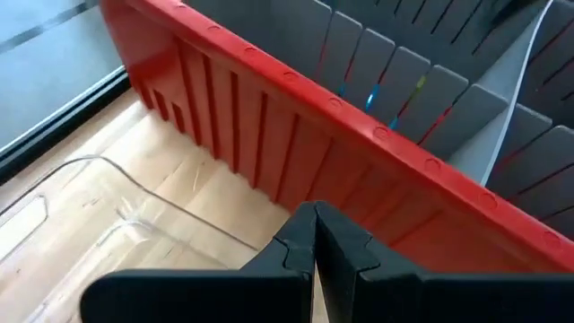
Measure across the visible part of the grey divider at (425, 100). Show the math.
Actual size ≈ 2.8 cm
Endpoints: (417, 94), (442, 113)
Size in the image = sqrt((442 - 417)^2 + (113 - 94)^2) = 31 px
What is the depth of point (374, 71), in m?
0.26
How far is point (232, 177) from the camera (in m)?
0.36
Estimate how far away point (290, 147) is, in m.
0.24
